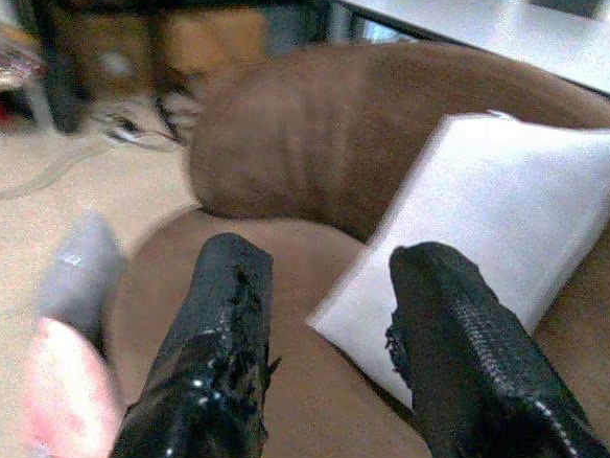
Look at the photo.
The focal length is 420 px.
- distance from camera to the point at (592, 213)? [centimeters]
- about 50.0 cm
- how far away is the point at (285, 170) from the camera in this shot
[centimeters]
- about 86.1 cm
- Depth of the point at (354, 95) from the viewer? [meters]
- about 0.817 m
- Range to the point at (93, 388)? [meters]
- about 0.613 m
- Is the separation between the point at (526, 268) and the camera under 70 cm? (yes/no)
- yes
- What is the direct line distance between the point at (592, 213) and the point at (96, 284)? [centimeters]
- about 75.4 cm
